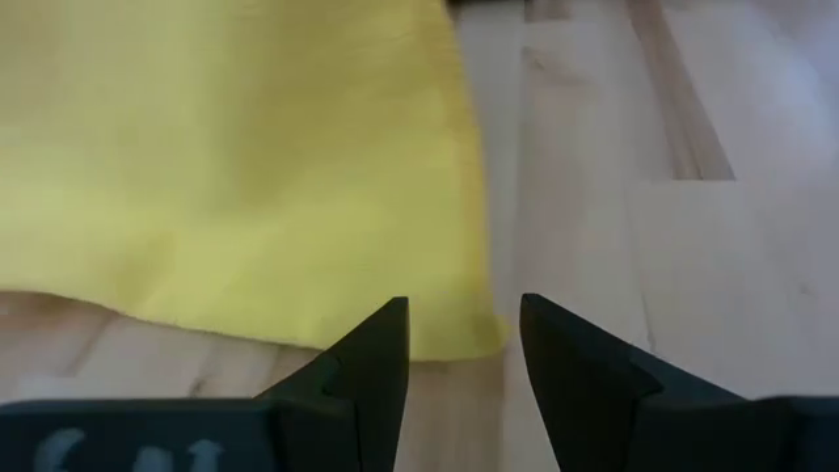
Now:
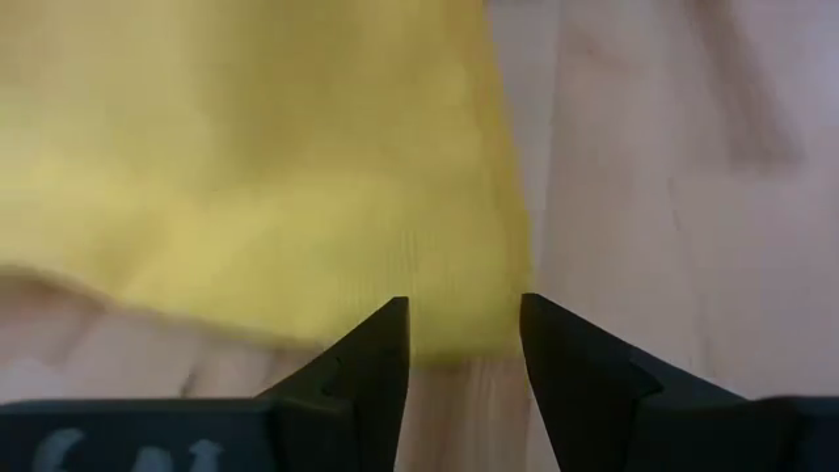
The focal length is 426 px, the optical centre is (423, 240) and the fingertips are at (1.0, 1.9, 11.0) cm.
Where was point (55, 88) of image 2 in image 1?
[56, 113]
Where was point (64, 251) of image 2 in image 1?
[73, 274]
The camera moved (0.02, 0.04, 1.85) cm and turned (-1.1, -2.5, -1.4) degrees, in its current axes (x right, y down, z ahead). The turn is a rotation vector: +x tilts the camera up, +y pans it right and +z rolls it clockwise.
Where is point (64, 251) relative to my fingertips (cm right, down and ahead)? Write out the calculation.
Match in image 1: (73, 274)
Lens distortion: small
With the camera's turn undone = (73, 274) rotated by (1.1, 2.5, 1.4) degrees = (103, 257)
Parallax in x = 103 - 64 = 39 px
Pixels from centre = 103 - 423 = -320 px
Depth = (focal length * move right - pixels from centre * move ahead) / parallax = (426 * 0.02 - (-320) * 1.85) / 39 = (8.52 - (-592)) / 39 = 600.52 / 39 = 15.4 cm
Right of the camera: about -13.2 cm
Down from the camera: about 0.4 cm
From the fingertips = (right, down, depth) - fingertips = (-13.2, 0.4, 15.4) - (1.0, 1.9, 11.0) = (-14.2, -1.5, 4.4) cm
Would closing now pinch that exact spot? no
